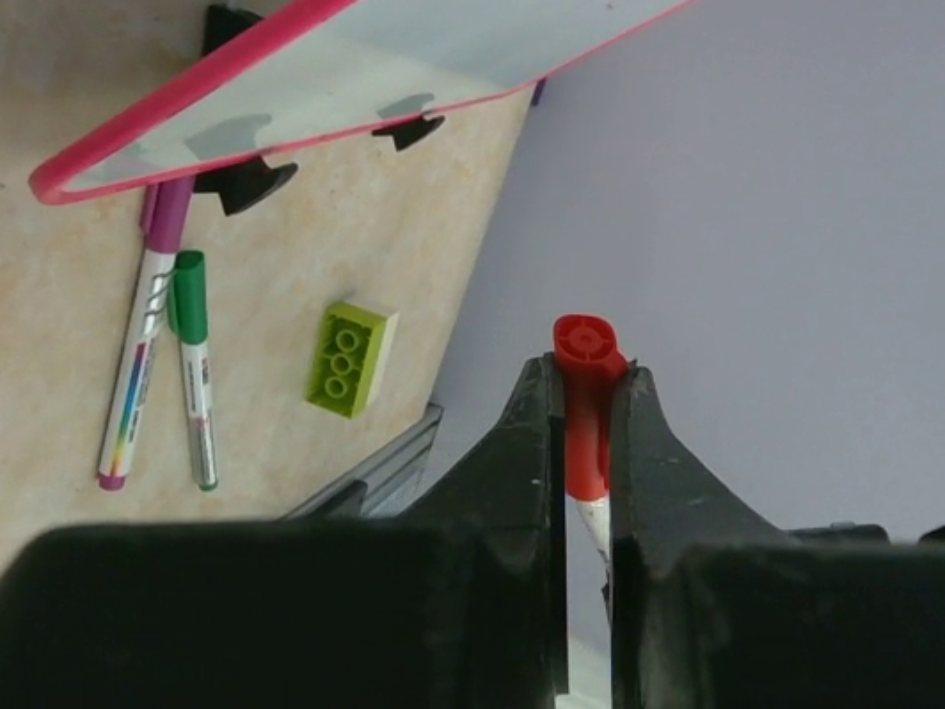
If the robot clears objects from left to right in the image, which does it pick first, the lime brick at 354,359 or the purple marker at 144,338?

the purple marker

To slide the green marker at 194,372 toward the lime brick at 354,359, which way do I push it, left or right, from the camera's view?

right

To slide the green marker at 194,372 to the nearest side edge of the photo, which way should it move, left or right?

left

